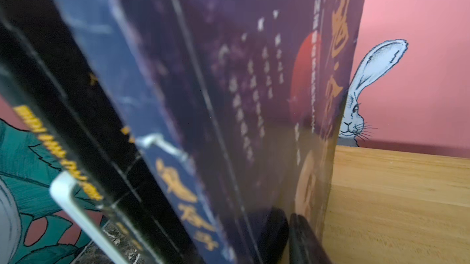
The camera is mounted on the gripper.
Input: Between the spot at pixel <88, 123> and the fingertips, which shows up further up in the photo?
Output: The spot at pixel <88, 123>.
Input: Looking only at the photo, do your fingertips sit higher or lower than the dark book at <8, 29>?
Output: Lower.
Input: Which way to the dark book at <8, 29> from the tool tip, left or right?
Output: Left.
